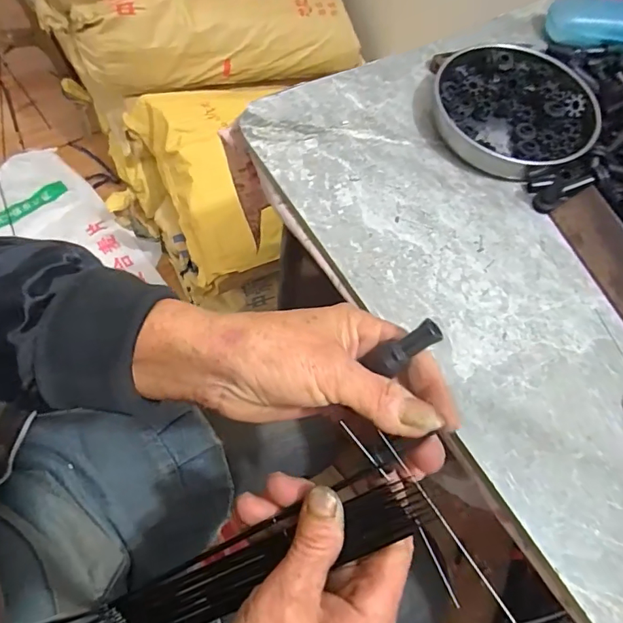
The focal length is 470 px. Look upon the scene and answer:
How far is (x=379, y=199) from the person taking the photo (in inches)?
15.00

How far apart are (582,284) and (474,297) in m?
0.09

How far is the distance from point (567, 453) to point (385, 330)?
16.0cm

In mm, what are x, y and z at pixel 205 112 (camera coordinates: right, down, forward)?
(-218, -408, 965)

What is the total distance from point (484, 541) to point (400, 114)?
95.3 centimetres

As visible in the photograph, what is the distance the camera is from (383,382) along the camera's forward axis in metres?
0.24

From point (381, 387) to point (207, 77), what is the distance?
1.04 metres

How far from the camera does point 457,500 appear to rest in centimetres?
105.6

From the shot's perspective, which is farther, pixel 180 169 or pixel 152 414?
pixel 180 169

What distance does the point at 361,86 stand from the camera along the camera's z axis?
0.44 metres

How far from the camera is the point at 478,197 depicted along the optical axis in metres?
0.39

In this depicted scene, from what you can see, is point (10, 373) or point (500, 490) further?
point (500, 490)

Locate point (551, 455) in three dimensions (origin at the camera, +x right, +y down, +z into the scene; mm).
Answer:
(156, 93, 304)

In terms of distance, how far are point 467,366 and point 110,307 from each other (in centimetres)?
23.1

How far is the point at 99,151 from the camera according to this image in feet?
4.67

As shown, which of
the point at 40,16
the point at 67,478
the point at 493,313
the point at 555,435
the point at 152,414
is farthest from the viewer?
the point at 40,16

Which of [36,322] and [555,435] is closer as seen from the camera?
[36,322]

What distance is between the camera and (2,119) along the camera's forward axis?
4.885 feet

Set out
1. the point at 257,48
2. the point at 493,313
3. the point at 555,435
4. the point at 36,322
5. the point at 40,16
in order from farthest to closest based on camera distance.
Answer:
the point at 257,48, the point at 40,16, the point at 493,313, the point at 555,435, the point at 36,322

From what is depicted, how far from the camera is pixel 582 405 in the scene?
322 millimetres

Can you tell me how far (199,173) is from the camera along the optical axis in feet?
3.04

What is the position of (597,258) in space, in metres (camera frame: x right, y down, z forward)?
(0.222, -0.041, 0.365)

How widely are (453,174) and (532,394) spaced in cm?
19.5
